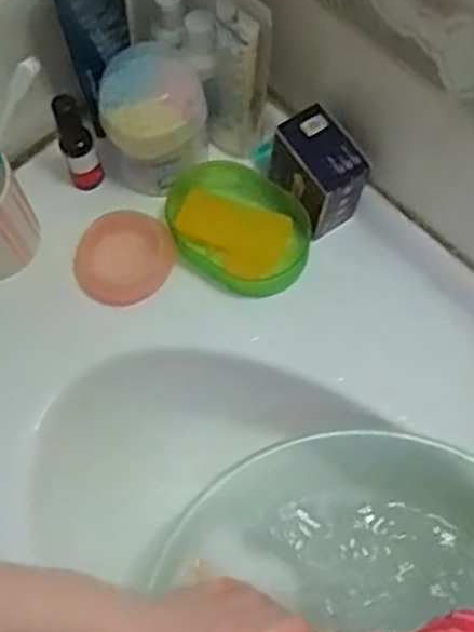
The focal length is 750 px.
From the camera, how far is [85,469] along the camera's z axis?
62.4 centimetres

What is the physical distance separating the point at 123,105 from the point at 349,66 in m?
0.17

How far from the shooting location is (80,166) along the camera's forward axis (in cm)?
64.1

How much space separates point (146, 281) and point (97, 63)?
173 mm

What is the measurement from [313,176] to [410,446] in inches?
8.54

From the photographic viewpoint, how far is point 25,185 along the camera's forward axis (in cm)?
67.6

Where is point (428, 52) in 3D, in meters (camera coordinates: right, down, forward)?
(0.121, -0.163, 0.512)

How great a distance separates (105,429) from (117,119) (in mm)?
245

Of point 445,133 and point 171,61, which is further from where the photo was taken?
point 171,61

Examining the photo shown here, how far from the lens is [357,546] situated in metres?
0.58

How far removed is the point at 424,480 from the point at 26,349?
0.33 metres

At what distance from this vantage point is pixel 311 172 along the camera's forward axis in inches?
23.43

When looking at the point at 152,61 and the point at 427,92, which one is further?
the point at 152,61

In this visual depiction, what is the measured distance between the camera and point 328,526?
0.58 metres

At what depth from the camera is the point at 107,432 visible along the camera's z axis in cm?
62.1

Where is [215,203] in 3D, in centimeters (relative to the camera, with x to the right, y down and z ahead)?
(-1.8, -9.0, 64.3)

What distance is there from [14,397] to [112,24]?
0.976ft

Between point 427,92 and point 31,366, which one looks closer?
point 427,92

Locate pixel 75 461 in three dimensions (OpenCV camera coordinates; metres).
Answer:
(-0.137, 0.123, 0.621)

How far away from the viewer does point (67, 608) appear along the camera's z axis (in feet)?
1.30

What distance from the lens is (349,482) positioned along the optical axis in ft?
1.96
